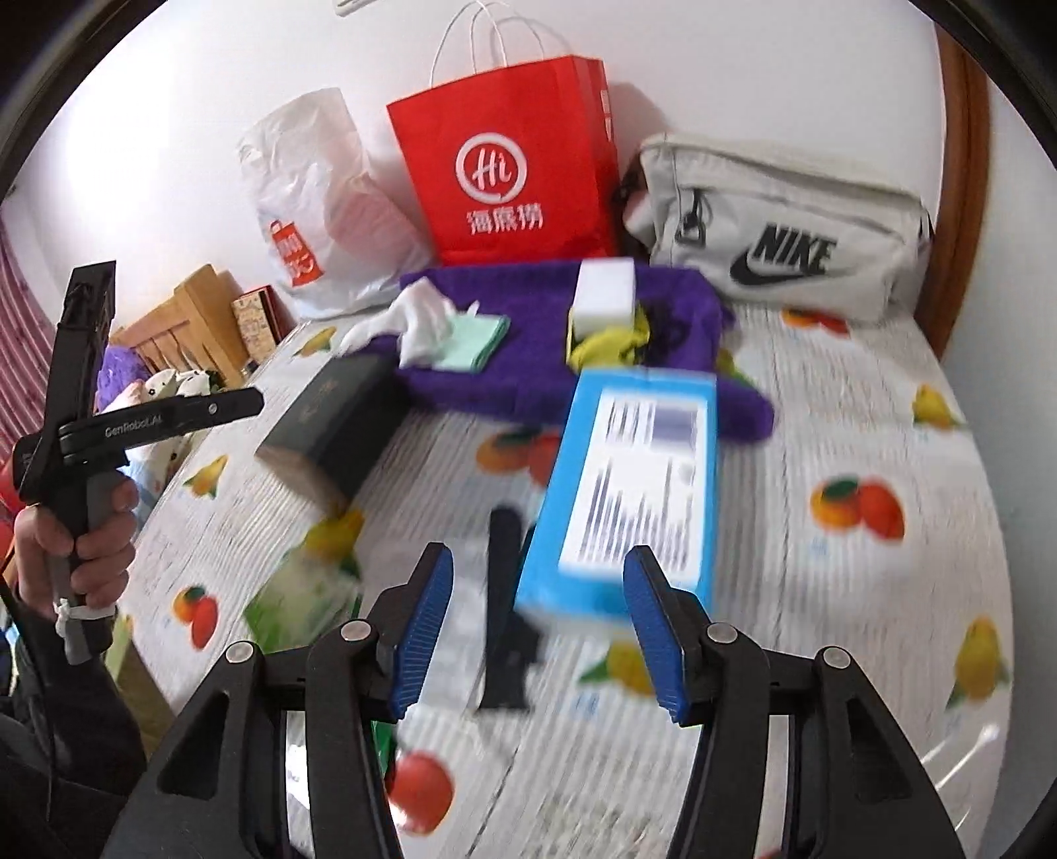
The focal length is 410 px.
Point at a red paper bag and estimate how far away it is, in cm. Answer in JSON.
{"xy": [508, 153], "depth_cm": 34.7}
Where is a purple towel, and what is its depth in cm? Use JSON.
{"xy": [526, 383], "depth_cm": 29.9}
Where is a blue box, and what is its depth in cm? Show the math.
Pixel: (633, 478)
Endpoints: (548, 488), (715, 501)
Apparent size = sqrt((715 - 548)^2 + (501 - 488)^2) = 168 px
Actual size: about 8.5 cm
Depth = focal length * actual size / apparent size = 410 * 8.5 / 168 = 20.7 cm
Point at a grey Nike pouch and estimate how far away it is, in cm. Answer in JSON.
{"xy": [779, 224], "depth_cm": 30.2}
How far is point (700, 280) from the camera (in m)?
0.355
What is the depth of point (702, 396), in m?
0.227
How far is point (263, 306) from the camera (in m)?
0.747
